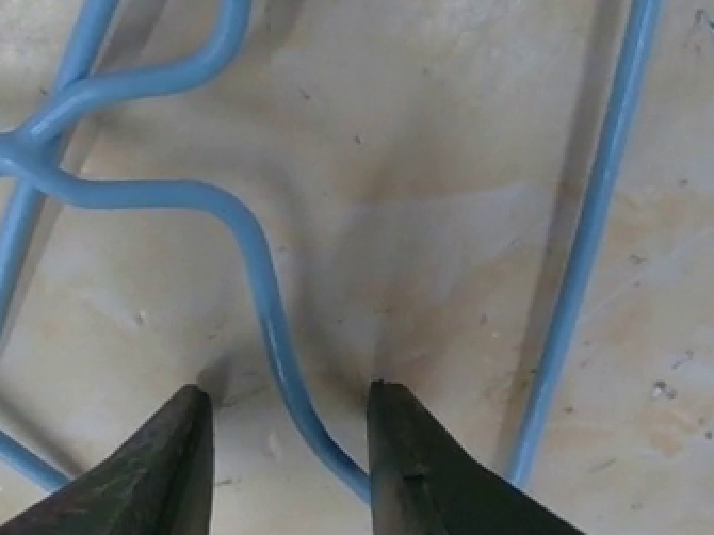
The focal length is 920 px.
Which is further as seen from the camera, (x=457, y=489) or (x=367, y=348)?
(x=367, y=348)

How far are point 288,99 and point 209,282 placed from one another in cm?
3.1

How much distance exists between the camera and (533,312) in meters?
0.147

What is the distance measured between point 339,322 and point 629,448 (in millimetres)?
59

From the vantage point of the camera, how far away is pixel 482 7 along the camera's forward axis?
12.1 cm

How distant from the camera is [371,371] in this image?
0.492 ft

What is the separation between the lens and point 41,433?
0.150m

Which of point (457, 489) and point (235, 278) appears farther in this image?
point (235, 278)

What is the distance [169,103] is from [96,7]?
1.5cm

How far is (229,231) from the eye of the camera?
134 mm

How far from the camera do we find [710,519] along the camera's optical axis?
0.576ft

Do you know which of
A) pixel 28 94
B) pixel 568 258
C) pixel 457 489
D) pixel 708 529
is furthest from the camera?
pixel 708 529

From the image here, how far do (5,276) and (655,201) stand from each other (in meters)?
0.097

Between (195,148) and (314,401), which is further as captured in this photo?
(314,401)

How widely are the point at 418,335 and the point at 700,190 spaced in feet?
0.156

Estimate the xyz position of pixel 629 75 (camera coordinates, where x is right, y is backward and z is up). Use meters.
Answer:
(0.037, -0.127, 0.026)

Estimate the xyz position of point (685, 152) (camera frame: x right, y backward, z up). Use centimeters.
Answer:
(4.7, -13.5, 1.7)

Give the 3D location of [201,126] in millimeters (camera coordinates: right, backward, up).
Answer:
(-21, -126, 19)

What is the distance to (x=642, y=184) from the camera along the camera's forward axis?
137mm

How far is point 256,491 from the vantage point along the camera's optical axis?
0.529 feet

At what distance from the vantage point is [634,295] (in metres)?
0.147

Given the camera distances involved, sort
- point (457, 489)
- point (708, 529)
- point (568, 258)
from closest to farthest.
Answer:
point (457, 489)
point (568, 258)
point (708, 529)

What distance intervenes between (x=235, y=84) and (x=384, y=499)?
2.27 inches
